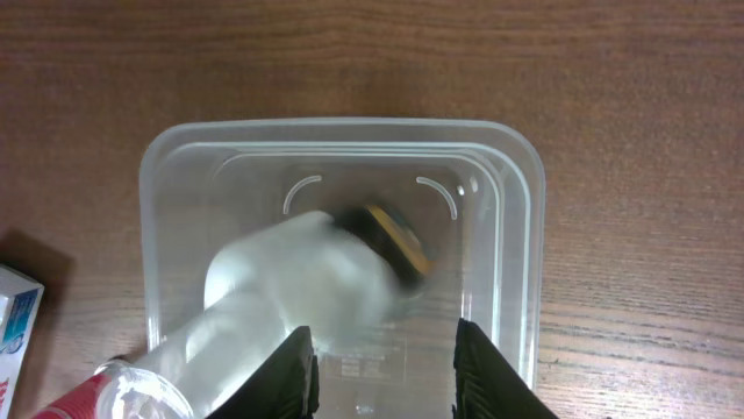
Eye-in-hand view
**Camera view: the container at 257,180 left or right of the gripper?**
left

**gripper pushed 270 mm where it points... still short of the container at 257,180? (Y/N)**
N.

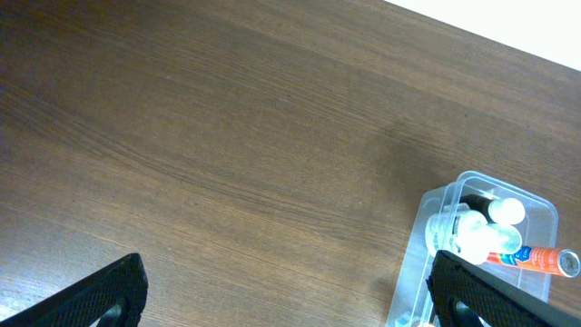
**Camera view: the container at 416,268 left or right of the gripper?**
right

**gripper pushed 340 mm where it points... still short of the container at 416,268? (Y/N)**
N.

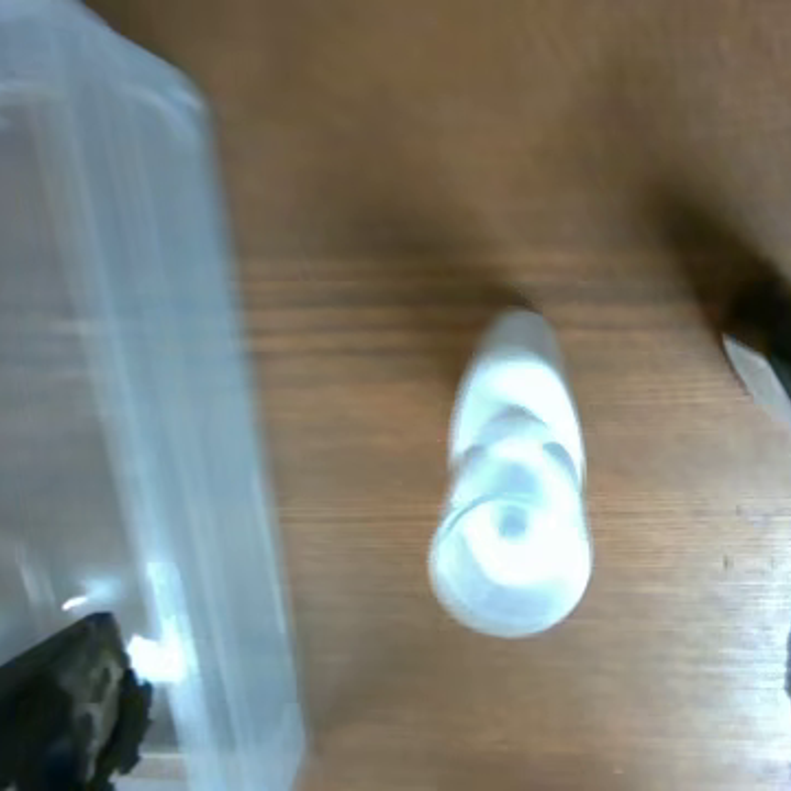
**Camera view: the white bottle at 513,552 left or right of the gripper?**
right

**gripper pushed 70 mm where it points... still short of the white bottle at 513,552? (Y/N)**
N.

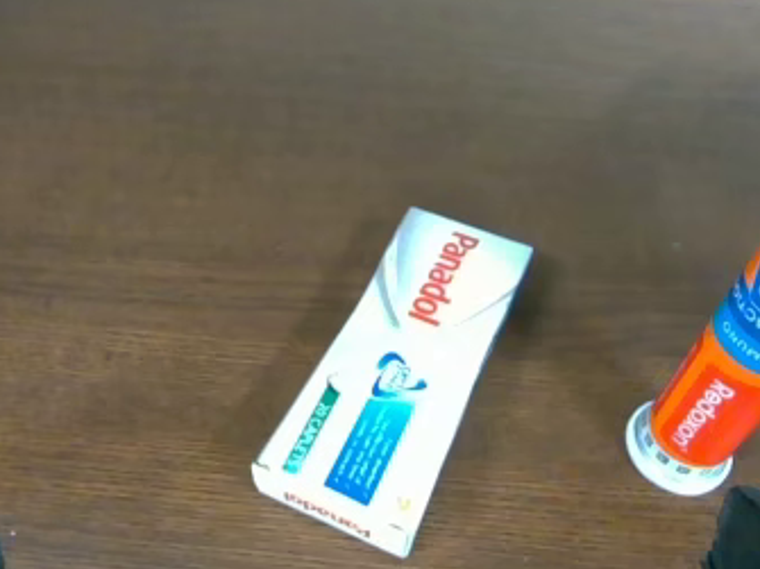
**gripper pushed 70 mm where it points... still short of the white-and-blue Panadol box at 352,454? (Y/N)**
Y.

